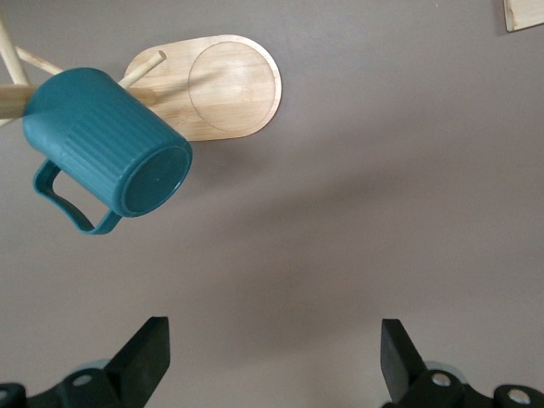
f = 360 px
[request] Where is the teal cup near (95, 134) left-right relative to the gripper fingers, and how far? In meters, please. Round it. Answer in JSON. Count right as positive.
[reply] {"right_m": -0.14}
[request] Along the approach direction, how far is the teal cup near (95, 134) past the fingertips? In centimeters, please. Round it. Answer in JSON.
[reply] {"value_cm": 10}
